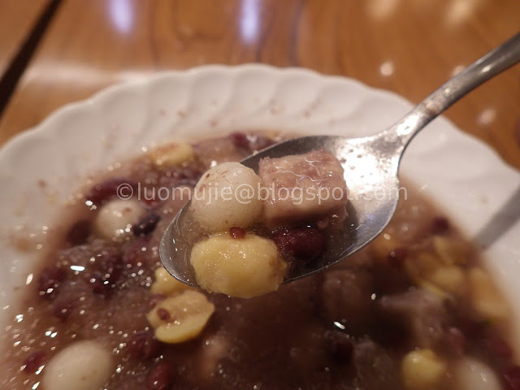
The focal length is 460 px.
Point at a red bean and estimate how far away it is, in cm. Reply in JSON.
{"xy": [301, 243], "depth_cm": 9.4}
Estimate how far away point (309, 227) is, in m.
0.10
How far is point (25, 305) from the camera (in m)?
0.11
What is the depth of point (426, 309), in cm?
11.4
